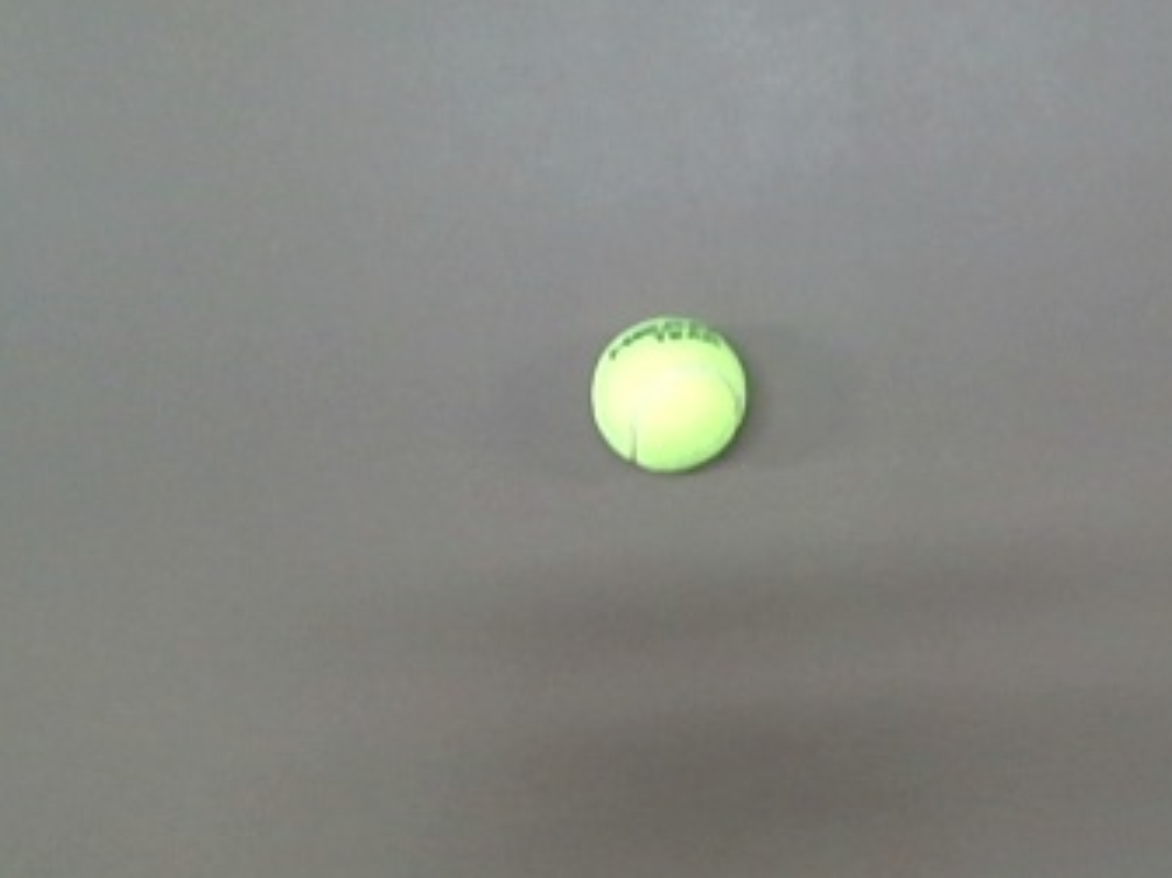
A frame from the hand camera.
Question: Guess how far the tennis ball is from the lens. Round it. Write numbers in words.
Answer: fifty-seven centimetres

Question: How wide must the gripper open to fit around the tennis ball? Round it. Write numbers in words.
Answer: seven centimetres

